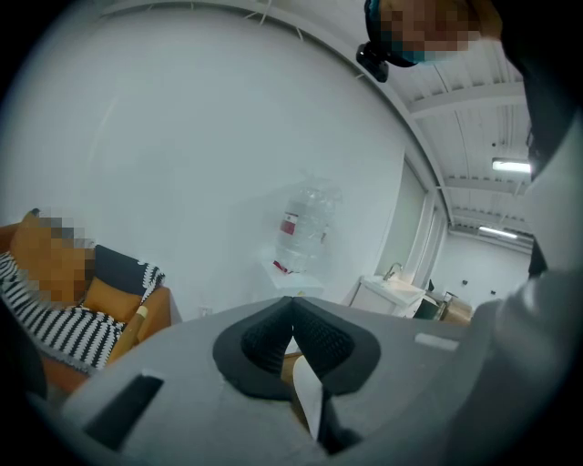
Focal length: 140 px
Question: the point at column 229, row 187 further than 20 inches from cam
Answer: Yes.

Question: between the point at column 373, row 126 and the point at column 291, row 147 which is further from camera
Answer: Checking the point at column 373, row 126 against the point at column 291, row 147, the farther from the camera turns out to be the point at column 373, row 126.

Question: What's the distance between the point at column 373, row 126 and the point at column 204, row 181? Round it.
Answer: The distance from the point at column 373, row 126 to the point at column 204, row 181 is 61 inches.

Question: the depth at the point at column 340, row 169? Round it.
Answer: The distance between the lens and the point at column 340, row 169 is 38 inches.

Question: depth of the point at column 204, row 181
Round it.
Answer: Relative to the camera, the point at column 204, row 181 sits at a depth of 25 inches.

